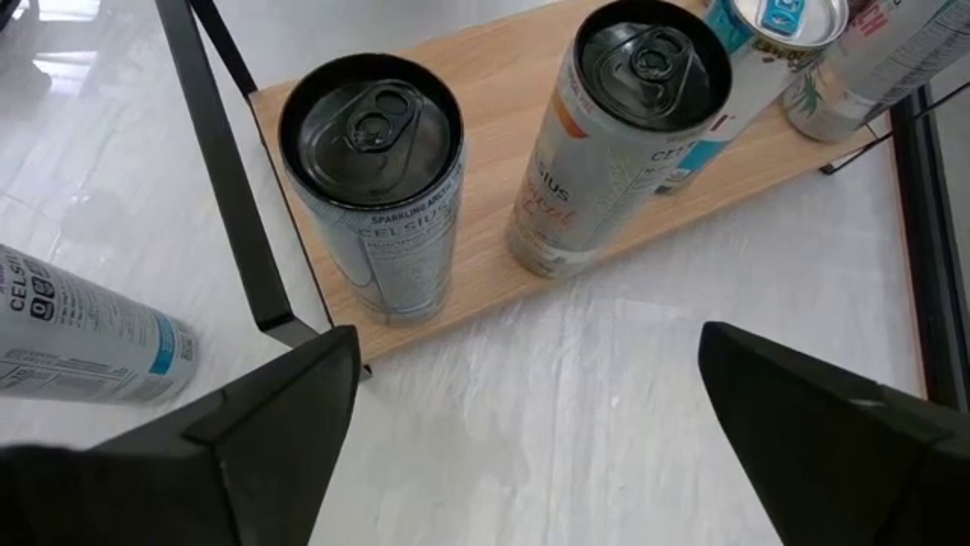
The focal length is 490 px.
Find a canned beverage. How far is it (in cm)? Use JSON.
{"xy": [372, 135], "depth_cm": 14.6}
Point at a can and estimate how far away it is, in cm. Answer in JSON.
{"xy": [93, 348], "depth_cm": 21.4}
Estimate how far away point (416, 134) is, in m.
0.147
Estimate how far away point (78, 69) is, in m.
0.371
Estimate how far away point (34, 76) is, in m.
0.366
